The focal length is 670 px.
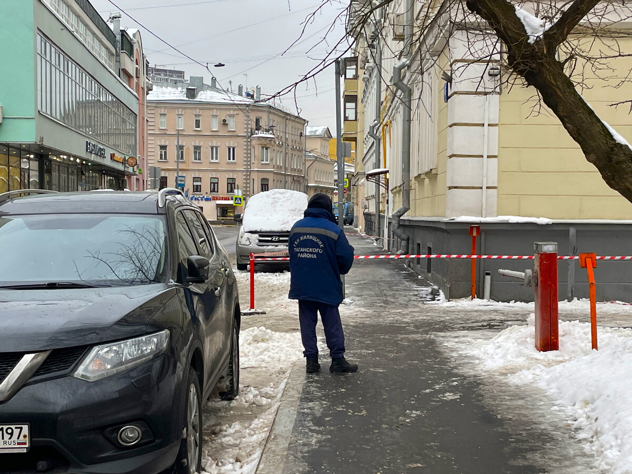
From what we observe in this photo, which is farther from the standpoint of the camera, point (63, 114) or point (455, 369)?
point (63, 114)

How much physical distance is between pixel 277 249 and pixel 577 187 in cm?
813

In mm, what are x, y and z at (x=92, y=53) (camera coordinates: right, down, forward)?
(-10873, -8901, 32812)

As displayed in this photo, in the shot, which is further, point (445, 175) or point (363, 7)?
point (445, 175)

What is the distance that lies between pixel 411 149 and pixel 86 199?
14.4 m

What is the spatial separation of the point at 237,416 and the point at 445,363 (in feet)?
8.30

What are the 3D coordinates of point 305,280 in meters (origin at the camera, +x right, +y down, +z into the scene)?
(-0.10, 0.41, 6.41)

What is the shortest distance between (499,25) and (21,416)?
15.5ft

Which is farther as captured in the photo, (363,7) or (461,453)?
(363,7)

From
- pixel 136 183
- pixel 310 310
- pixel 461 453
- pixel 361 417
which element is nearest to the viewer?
pixel 461 453

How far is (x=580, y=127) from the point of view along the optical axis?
5.52 meters

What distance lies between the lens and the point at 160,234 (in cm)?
443

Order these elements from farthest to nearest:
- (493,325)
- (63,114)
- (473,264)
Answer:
(63,114) → (473,264) → (493,325)

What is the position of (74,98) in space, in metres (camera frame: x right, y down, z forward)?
(-10.38, -5.95, 29.02)

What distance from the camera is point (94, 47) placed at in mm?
37375

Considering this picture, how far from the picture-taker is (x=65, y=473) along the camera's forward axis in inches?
120

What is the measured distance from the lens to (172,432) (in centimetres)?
336

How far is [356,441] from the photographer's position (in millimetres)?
4637

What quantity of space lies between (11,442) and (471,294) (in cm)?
958

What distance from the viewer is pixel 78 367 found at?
3.15 meters

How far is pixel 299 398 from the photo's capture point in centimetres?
562

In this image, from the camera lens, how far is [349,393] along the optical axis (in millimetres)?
5871

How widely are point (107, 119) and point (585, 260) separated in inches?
1346
